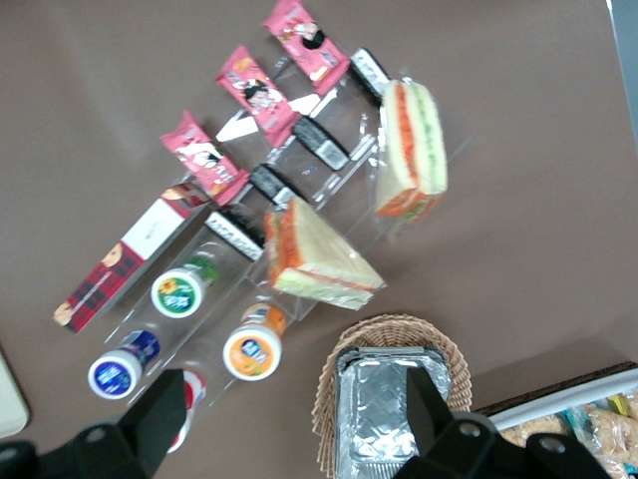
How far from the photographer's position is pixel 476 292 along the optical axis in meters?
0.604

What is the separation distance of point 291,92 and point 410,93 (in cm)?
21.9

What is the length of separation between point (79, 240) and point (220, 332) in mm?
261

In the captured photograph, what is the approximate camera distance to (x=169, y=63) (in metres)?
0.544

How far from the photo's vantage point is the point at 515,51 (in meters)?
0.541

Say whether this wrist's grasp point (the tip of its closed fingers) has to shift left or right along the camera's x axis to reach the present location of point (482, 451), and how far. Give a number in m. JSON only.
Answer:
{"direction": "right", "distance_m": 0.046}

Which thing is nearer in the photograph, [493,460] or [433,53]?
[493,460]

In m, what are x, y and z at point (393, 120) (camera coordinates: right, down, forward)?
(0.067, -0.114, 0.365)

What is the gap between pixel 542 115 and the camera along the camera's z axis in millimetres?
556

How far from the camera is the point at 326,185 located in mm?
569

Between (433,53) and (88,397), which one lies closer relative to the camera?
(433,53)

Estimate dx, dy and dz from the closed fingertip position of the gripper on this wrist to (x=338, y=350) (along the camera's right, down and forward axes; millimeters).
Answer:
(32, 108, 406)

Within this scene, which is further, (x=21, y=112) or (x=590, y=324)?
(x=590, y=324)

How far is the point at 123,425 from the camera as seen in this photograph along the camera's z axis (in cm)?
10.6

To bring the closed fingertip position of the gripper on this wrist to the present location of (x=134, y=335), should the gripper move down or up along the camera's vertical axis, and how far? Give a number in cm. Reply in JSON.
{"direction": "down", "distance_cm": 7.3}

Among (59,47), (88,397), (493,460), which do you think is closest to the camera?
(493,460)

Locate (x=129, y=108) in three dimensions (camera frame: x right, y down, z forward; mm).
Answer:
(-283, -192, 555)

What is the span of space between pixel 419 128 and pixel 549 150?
1.053 feet

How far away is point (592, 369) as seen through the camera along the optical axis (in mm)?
626

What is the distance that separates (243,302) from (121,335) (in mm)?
214

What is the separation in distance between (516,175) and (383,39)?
0.914ft

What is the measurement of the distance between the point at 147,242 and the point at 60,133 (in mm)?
249

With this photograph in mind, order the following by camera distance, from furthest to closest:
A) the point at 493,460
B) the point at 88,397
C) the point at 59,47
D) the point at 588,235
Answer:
the point at 88,397
the point at 588,235
the point at 59,47
the point at 493,460

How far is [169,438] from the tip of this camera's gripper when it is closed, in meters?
0.052

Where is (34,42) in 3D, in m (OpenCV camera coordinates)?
(-0.409, -0.280, 0.539)

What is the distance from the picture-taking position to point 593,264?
0.595 metres

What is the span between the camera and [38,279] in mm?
601
